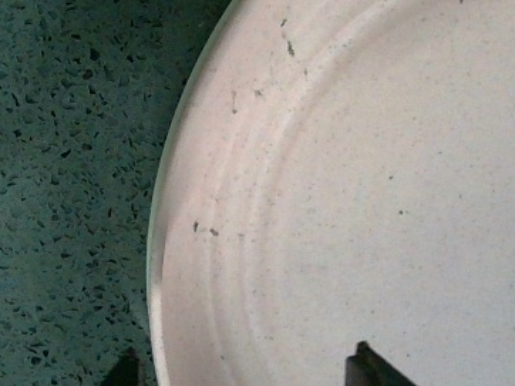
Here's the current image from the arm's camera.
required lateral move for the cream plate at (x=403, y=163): right
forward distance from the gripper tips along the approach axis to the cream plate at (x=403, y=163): 8cm
